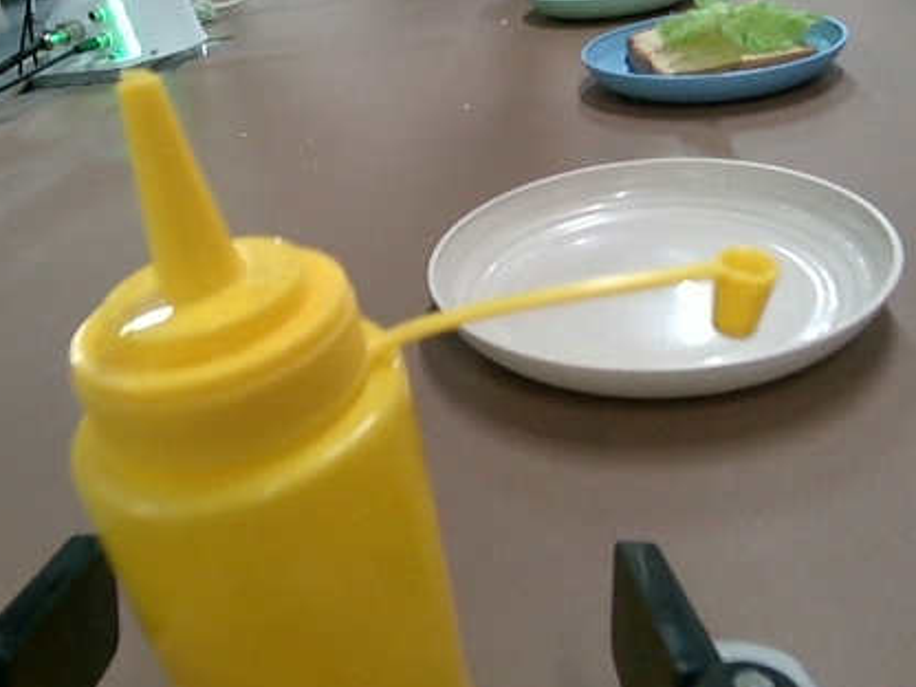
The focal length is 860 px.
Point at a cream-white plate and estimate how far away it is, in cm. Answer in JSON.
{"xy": [646, 212], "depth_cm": 44.3}
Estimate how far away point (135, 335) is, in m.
0.102
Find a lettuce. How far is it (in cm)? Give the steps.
Position in the image: (762, 25)
Edge pixels: (675, 17), (809, 26)
Apparent size = √((809 − 675)² + (26 − 17)²) = 134 px
Physical size ≈ 9.7 cm
Distance from the camera = focal length × physical size ÷ apparent size = 860 × 9.7 ÷ 134 = 62.3 cm
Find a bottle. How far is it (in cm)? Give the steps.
Position in the image: (249, 448)
Edge pixels: (73, 470), (409, 400)
Apparent size = √((409 − 73)² + (470 − 400)²) = 343 px
Physical size ≈ 4.4 cm
Distance from the camera = focal length × physical size ÷ apparent size = 860 × 4.4 ÷ 343 = 11.0 cm
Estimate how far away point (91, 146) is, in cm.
76.0
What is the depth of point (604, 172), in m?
0.462
